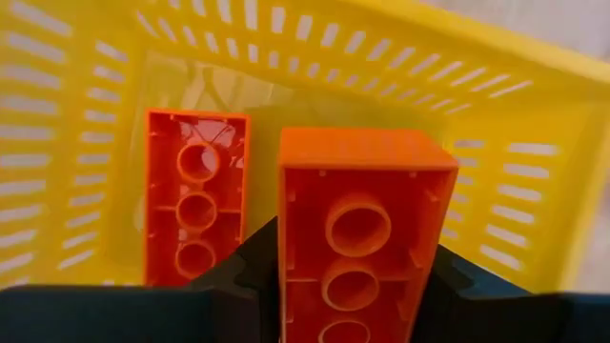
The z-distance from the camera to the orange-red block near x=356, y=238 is 0.067 m.
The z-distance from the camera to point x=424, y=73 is 0.102 m.
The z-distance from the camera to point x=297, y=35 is 0.094 m.
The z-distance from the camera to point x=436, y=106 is 0.126 m.
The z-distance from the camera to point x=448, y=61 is 0.091 m.
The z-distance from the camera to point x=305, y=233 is 0.066 m.
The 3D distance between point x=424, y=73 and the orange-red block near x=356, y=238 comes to 0.065 m.
